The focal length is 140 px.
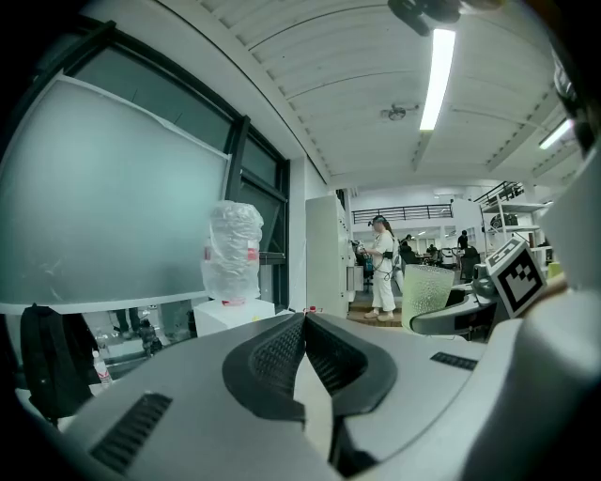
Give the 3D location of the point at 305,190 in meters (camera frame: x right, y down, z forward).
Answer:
(0.057, -0.733, 1.975)

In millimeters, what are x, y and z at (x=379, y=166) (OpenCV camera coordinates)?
(1667, -1587, 2604)

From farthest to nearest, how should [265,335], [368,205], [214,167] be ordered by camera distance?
[368,205] → [214,167] → [265,335]

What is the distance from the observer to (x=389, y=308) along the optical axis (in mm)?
1963

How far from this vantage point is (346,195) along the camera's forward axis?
7207mm

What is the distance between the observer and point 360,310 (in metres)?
2.330

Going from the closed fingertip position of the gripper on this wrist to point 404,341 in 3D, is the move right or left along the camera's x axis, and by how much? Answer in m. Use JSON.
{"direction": "right", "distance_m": 0.047}

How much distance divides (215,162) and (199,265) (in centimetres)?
92.9

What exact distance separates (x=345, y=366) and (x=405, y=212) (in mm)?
8303

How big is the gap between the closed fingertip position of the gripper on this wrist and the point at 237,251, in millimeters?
547

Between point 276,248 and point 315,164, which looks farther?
point 315,164

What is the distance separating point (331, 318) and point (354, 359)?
0.123ft

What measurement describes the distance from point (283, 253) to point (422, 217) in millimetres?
7641

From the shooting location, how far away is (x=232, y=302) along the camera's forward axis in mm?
580

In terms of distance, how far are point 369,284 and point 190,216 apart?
357.5 cm

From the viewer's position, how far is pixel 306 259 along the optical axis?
1.820 meters

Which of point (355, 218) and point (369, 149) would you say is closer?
point (369, 149)

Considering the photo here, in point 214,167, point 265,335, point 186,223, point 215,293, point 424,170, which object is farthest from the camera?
point 424,170

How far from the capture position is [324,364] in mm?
76

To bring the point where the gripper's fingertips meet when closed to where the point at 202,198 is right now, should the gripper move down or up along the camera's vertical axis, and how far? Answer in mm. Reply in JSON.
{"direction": "up", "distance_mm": 405}

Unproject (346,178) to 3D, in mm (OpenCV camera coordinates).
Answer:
(1026, -1408, 2984)

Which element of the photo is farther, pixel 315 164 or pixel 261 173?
pixel 315 164

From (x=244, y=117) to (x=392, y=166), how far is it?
2888mm

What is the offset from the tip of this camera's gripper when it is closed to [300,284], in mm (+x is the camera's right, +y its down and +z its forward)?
(-29, 512, 1696)

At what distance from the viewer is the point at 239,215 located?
23.32 inches

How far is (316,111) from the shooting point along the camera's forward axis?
1.540 metres

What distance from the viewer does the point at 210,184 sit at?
1.079 metres
